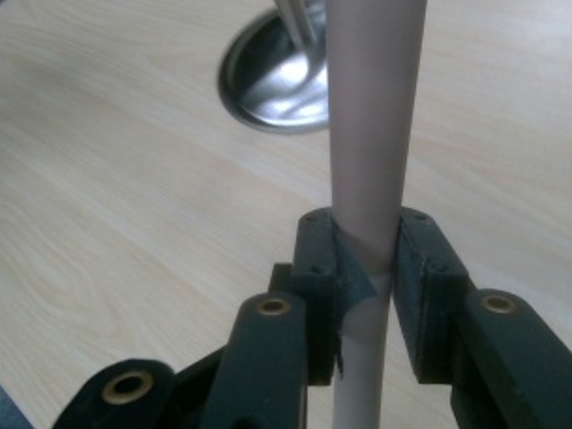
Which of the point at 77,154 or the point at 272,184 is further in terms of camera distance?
the point at 77,154

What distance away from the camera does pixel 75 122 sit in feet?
1.199

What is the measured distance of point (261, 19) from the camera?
0.342 metres

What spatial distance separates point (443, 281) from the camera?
0.071 m

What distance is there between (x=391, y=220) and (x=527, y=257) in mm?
162

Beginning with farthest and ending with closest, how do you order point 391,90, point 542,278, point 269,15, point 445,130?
point 269,15
point 445,130
point 542,278
point 391,90

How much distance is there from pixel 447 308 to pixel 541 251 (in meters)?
0.163

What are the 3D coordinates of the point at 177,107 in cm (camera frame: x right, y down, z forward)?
(-8.6, -8.6, 33.6)

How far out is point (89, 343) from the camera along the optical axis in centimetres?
26.0

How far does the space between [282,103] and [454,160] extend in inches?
4.99

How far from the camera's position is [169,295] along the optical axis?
25.8 centimetres

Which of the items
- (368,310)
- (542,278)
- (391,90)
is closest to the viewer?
(391,90)

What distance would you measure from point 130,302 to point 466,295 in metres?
0.236

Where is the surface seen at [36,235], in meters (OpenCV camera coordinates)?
(-0.182, 0.015, 0.317)

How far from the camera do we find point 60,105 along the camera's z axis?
15.07 inches

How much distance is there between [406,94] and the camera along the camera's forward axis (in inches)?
2.47

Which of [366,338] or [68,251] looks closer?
[366,338]

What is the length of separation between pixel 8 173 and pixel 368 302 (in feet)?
1.215

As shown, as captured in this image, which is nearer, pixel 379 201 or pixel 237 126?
pixel 379 201

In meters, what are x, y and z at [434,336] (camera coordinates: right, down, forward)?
(0.028, 0.023, 0.075)

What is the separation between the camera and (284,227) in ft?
0.834

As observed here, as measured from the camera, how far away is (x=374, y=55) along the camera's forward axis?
0.058 m

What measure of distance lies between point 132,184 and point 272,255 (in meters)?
0.131
